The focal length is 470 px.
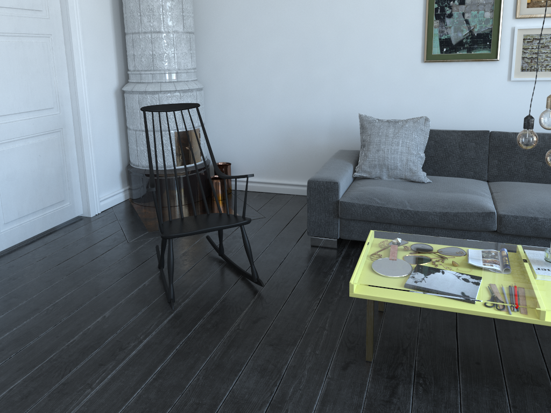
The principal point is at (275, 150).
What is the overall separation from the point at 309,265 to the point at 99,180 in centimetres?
211

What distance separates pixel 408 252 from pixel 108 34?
954cm

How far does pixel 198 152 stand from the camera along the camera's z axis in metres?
4.31

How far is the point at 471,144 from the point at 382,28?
1195 millimetres

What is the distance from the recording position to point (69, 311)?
2517 millimetres

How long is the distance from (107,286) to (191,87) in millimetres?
1934

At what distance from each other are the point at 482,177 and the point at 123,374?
2727mm

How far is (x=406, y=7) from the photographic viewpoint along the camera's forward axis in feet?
12.6

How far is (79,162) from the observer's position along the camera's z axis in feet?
12.8

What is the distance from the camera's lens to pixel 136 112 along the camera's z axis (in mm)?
4089

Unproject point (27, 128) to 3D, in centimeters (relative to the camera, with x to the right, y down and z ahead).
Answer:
(-179, -16, 342)

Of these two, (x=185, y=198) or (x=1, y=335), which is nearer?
(x=1, y=335)

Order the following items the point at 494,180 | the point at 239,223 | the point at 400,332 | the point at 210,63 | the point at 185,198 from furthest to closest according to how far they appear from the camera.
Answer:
the point at 210,63, the point at 185,198, the point at 494,180, the point at 239,223, the point at 400,332

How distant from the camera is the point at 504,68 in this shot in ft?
12.1

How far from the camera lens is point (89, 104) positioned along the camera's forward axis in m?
3.88

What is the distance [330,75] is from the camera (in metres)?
4.15

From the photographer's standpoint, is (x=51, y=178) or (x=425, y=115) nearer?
(x=51, y=178)

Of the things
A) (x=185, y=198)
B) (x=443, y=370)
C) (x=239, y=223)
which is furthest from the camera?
(x=185, y=198)

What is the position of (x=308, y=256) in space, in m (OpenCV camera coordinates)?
(0.22, 0.70, 3.11)

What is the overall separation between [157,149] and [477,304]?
2.97 metres

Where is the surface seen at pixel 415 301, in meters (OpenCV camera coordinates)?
(0.55, 0.59, 1.85)

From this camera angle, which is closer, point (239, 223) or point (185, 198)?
point (239, 223)

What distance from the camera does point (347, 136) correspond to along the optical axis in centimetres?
421
